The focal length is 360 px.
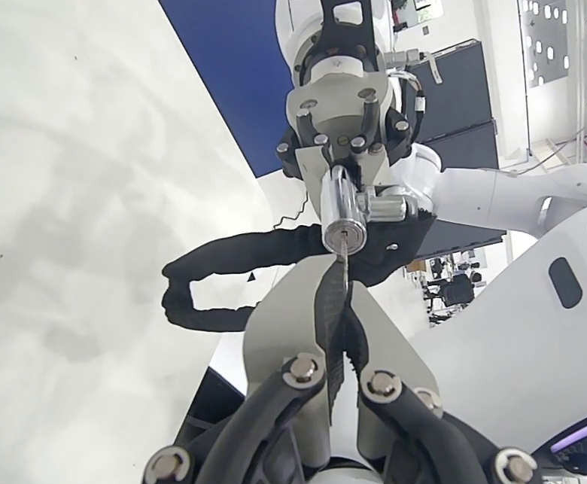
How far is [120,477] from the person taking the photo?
1.013 ft

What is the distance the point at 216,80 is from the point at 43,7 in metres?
0.457

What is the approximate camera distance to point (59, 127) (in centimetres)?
37.6

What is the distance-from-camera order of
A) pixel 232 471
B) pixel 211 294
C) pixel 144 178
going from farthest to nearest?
pixel 211 294 > pixel 144 178 > pixel 232 471

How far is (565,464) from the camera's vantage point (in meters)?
0.300

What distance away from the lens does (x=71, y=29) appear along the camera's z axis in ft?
1.382

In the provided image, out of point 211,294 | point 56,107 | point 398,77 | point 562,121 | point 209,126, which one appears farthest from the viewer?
point 562,121

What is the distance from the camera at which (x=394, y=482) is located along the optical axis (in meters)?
0.077

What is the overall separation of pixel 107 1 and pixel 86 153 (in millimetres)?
223

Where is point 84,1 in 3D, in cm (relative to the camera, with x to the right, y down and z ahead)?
(-23.4, -27.0, 45.1)

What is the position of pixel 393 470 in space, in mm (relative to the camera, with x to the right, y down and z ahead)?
(23, 54, 77)

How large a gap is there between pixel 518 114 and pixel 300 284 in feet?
22.973

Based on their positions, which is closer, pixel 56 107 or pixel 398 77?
pixel 398 77

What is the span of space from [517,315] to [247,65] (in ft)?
2.322

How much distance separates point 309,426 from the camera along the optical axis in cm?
8.5

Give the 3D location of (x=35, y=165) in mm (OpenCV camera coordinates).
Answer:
(-221, -65, 342)

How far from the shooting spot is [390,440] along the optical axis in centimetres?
7.4

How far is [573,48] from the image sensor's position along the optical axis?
503.0cm

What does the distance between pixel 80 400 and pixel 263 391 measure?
297mm

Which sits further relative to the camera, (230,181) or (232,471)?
(230,181)

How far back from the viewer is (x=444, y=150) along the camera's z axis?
3.646 metres

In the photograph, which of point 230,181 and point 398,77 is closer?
point 398,77

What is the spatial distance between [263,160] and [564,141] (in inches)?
269.17
